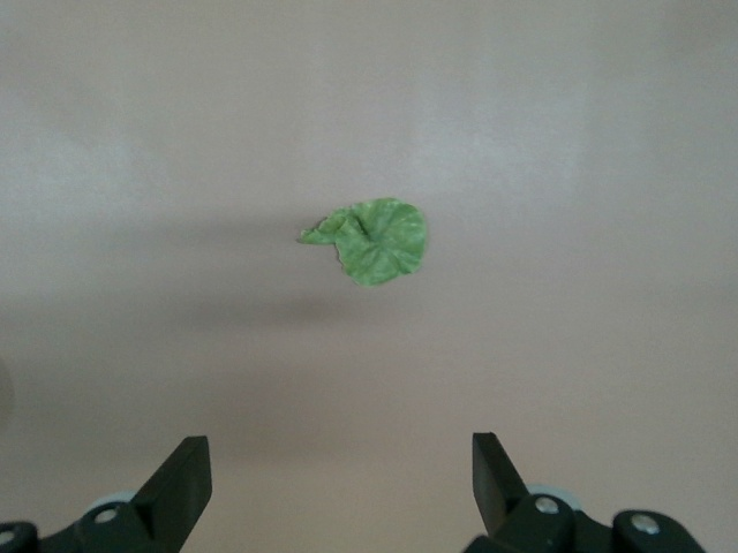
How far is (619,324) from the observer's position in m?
0.557

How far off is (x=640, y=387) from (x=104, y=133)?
0.744 meters

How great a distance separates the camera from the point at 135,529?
99mm

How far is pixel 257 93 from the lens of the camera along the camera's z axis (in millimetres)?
521

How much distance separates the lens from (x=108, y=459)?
0.621 meters

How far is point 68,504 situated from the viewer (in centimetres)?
63.7

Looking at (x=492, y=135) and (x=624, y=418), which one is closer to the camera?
(x=492, y=135)

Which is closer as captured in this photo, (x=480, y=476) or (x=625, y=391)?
(x=480, y=476)

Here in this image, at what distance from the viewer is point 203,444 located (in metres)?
0.166

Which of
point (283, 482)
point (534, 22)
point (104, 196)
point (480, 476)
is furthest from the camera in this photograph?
point (283, 482)

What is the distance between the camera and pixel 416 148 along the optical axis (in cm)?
52.6

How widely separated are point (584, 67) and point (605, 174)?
124 millimetres

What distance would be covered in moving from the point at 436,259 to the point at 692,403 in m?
0.385

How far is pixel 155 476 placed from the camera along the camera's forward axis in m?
0.122

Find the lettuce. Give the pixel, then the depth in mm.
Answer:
(375, 241), 549 mm

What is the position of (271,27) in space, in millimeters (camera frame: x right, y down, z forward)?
(-115, -288, 507)

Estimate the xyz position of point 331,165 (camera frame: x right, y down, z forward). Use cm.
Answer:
(-4.8, -13.5, 53.4)

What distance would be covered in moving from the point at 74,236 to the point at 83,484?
0.355m
